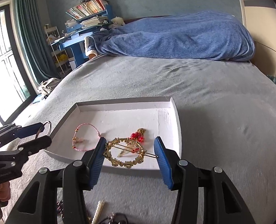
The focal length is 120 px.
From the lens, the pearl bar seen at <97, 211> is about 13.7 cm away.
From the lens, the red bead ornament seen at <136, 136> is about 24.7 cm away.
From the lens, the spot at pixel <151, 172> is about 16.8 cm away.
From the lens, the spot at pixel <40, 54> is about 129.0 cm away.
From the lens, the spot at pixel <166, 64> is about 61.1 cm away.
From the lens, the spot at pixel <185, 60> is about 68.1 cm away.
